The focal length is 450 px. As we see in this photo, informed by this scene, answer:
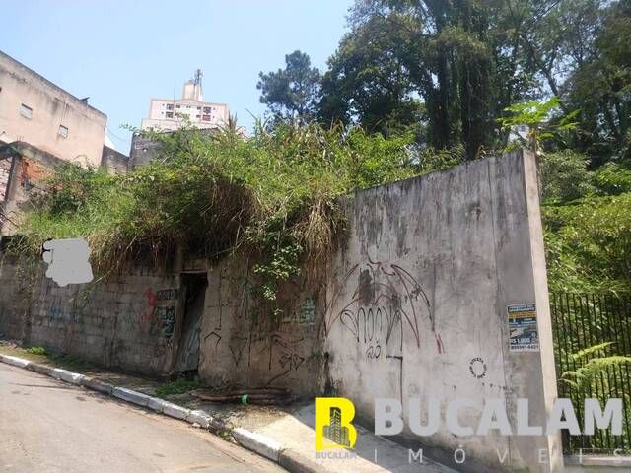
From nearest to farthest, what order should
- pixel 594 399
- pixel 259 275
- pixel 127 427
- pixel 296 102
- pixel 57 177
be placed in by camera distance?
pixel 594 399 < pixel 127 427 < pixel 259 275 < pixel 57 177 < pixel 296 102

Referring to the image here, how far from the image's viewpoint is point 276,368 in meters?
7.73

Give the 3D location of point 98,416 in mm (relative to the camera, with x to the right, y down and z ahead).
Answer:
(-3192, 2642, 6676)

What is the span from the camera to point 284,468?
5.43 meters

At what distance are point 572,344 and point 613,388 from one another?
1.91 feet

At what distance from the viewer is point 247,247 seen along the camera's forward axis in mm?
8094

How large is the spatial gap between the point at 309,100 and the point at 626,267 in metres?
20.3

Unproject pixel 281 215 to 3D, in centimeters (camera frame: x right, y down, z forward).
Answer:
(-56, -35, 743)

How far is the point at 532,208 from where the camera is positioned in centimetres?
500

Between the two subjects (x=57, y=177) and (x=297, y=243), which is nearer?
(x=297, y=243)

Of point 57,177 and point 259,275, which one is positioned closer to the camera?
point 259,275

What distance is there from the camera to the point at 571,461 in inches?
179

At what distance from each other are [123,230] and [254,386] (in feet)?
15.3

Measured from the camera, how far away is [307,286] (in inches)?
297

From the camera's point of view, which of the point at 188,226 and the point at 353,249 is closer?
the point at 353,249

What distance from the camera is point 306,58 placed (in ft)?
84.1

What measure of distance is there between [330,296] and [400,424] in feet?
7.20

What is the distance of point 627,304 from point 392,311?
271 cm

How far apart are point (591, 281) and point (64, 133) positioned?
94.5ft

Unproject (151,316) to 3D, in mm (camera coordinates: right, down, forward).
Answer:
(-3594, 1759, 9953)

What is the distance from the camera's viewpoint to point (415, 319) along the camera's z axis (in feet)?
19.2

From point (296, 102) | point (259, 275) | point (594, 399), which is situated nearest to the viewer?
point (594, 399)

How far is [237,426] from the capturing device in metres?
6.51
